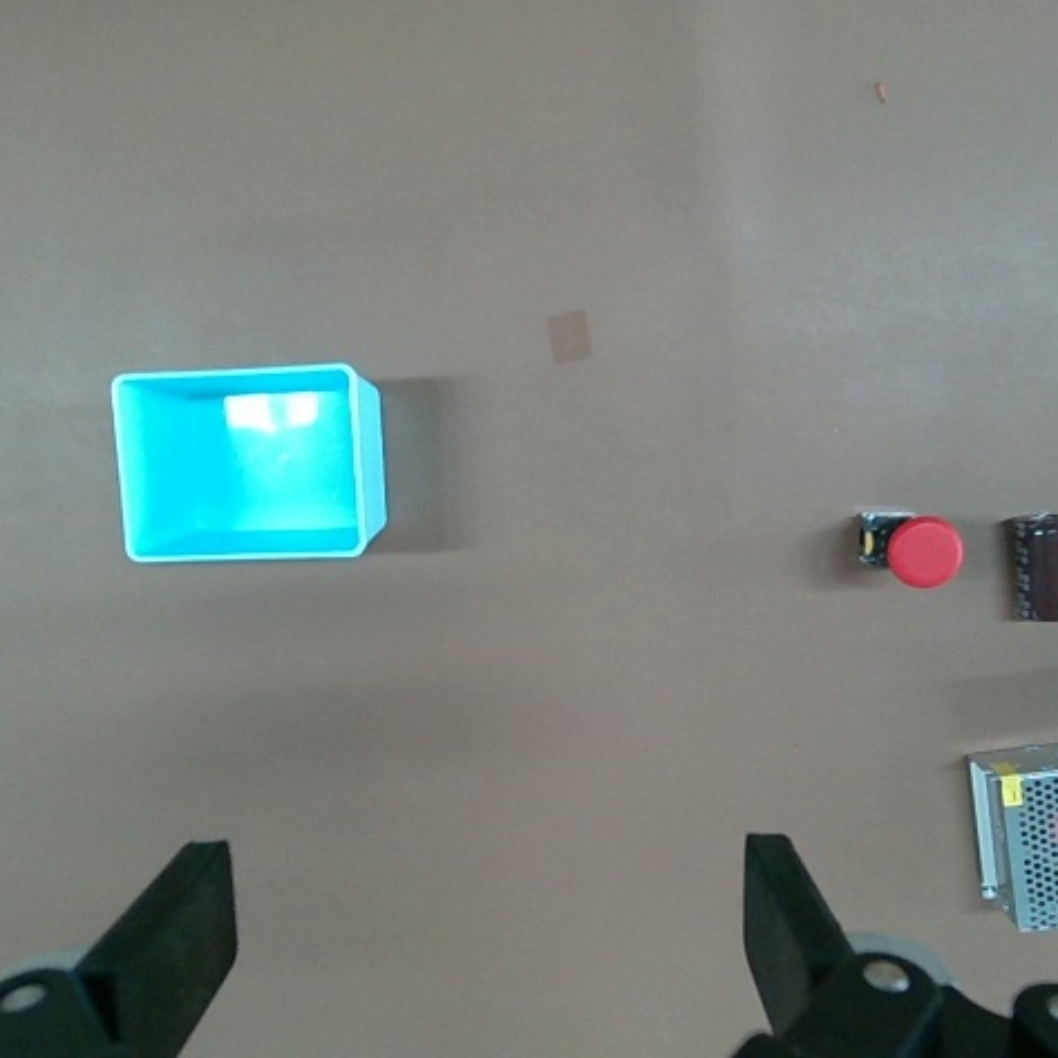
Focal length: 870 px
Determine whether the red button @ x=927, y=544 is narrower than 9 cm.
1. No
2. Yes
2.
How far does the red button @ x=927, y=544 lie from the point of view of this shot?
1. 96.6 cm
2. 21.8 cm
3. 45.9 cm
3.
